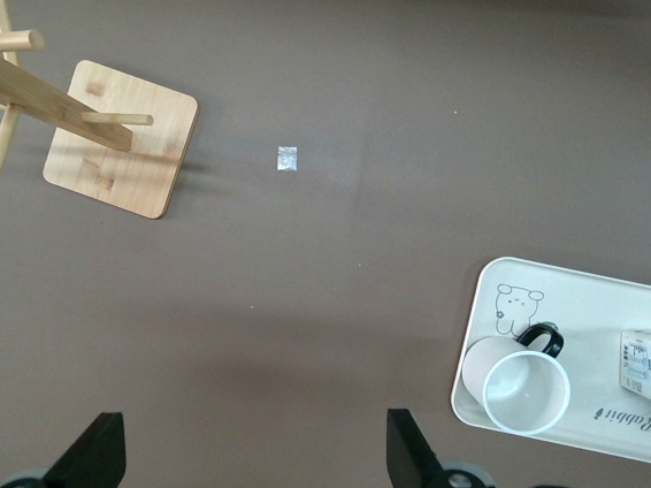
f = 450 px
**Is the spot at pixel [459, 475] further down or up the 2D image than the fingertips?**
Down

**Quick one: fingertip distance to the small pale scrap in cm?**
Approximately 43.5 cm

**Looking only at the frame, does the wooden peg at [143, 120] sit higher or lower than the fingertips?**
Higher

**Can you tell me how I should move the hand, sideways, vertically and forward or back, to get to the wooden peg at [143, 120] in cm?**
Left 12.6 cm; up 16.4 cm; forward 27.1 cm

